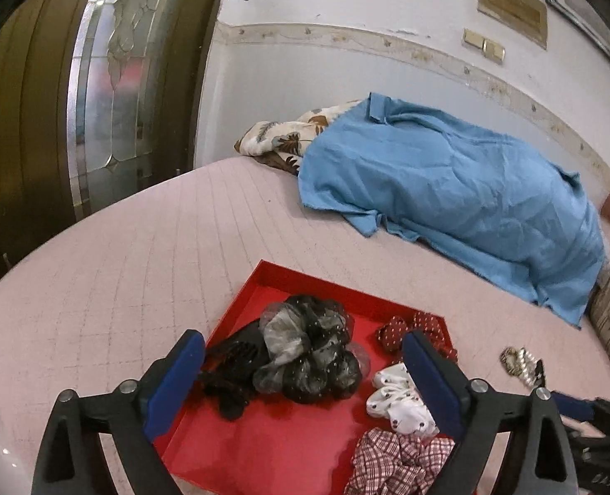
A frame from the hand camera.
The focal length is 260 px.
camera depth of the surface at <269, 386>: 16.2 cm
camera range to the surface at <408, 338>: 10.3 cm
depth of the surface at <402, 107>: 70.9 cm
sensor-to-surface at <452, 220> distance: 51.5 cm
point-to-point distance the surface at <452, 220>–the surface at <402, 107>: 44.8 cm
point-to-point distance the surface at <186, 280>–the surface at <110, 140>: 70.1 cm
